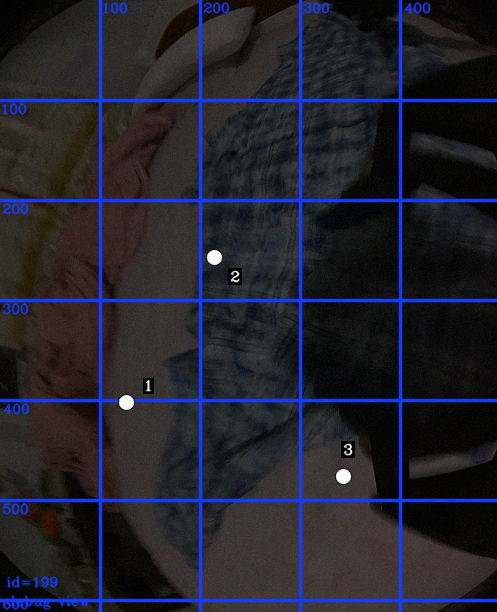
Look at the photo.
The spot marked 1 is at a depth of 46 centimetres.
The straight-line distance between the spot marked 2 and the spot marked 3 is 27 centimetres.
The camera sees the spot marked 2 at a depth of 29 centimetres.
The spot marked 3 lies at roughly 13 centimetres from the camera.
